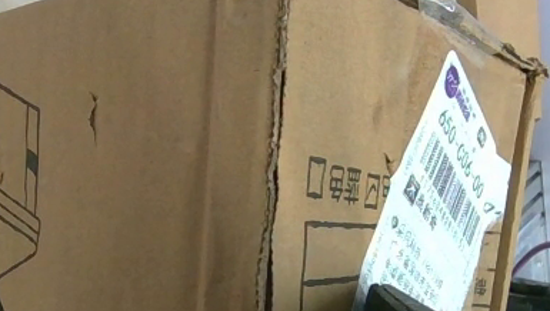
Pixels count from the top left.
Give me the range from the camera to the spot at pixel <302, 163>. 12.2cm.
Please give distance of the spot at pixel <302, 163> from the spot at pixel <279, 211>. 1.1cm.
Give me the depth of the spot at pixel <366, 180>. 14.2cm.
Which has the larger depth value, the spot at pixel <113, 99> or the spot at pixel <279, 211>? The spot at pixel <113, 99>.
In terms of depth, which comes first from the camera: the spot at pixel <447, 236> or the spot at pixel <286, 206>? The spot at pixel <286, 206>.
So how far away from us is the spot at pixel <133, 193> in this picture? 13.4cm.
